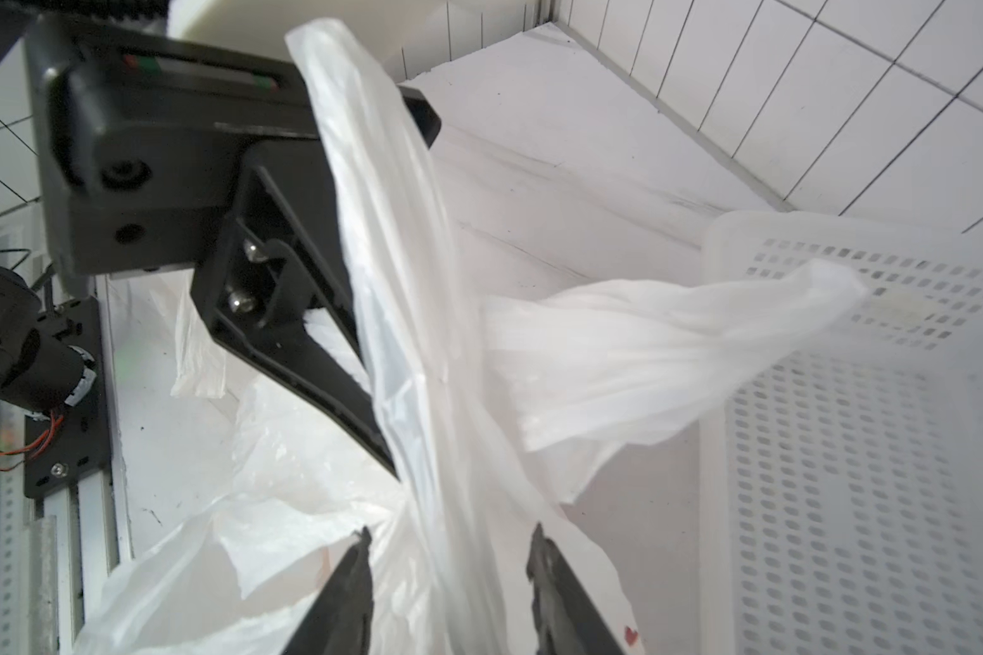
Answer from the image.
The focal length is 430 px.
The gripper needs to line up with the white perforated basket at <890, 454>; what side-to-side move does that take in cm?
=> Right: 36.2 cm.
Distance of the white perforated basket at <890, 454> from the lens in cm?
=> 35.0 cm.
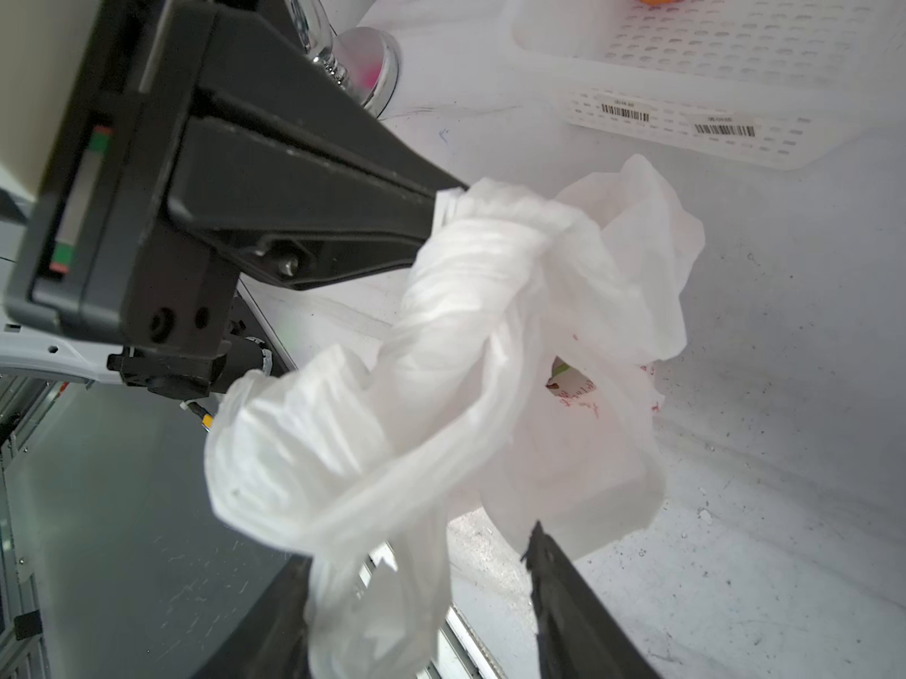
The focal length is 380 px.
The gripper needs to line up with the white plastic bag at <343, 448>; what side-to-side move does that take in cm?
=> Left: 1.7 cm.
Distance of the white perforated basket at <853, 64> from the lens in cm?
=> 28.4 cm.
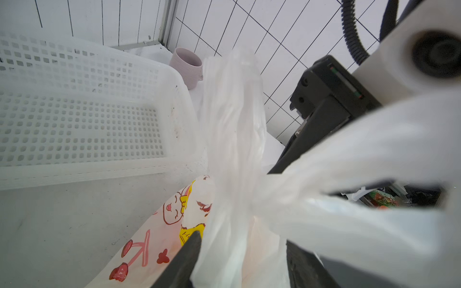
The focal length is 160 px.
The gripper needs to line up with the white perforated basket at <98, 114>; what side-to-side move does that take in cm?
=> Left: 30.2 cm.
Distance of the white perforated basket at <98, 114> from the lens in cm?
=> 34.8 cm.
